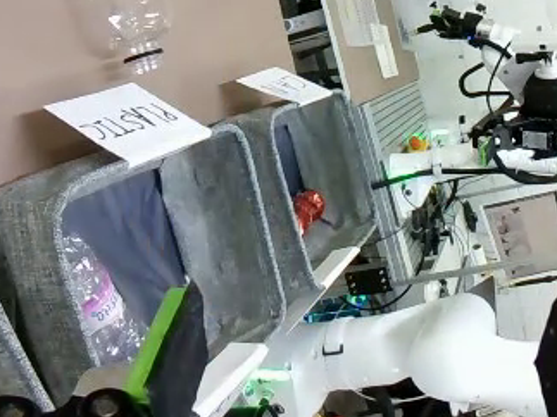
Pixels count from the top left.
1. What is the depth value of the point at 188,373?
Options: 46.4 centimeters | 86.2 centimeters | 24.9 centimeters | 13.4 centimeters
13.4 centimeters
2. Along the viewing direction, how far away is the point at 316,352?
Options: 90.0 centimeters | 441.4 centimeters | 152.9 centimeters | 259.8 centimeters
90.0 centimeters
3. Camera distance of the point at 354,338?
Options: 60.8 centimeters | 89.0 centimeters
89.0 centimeters
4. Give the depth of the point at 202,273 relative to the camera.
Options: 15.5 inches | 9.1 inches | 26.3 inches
26.3 inches
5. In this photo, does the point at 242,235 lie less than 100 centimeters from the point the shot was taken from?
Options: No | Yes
Yes
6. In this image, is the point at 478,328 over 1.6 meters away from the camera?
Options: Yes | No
No
